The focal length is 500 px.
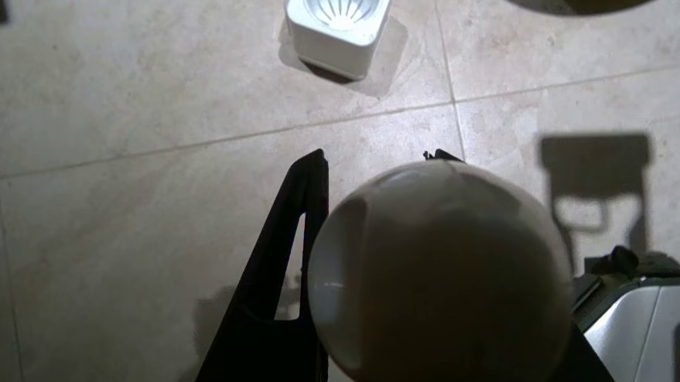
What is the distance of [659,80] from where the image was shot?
65.9cm

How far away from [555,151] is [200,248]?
18.80 inches

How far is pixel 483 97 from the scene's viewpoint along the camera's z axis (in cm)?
65.7

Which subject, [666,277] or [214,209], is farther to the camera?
[214,209]

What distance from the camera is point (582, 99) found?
0.658m

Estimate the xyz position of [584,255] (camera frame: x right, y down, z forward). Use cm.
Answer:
(31.6, 8.3, 64.8)

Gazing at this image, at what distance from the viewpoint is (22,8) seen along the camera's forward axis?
0.660m

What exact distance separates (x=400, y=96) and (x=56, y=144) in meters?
0.455

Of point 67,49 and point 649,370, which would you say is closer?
point 649,370

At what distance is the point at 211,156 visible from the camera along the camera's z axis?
2.137ft

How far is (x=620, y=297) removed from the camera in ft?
1.295

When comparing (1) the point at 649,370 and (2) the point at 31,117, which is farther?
(2) the point at 31,117

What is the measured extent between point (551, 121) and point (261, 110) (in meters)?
0.380

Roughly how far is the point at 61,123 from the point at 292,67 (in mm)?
313

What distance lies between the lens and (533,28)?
663 millimetres

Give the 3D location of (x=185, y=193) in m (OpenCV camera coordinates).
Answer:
(-0.201, 0.003, 0.648)

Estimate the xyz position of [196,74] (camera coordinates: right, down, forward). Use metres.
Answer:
(-0.189, -0.154, 0.657)

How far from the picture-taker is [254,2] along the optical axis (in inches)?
26.09

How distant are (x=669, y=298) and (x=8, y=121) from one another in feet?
2.510

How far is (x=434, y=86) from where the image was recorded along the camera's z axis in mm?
658

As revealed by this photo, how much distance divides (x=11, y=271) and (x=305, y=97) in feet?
1.463
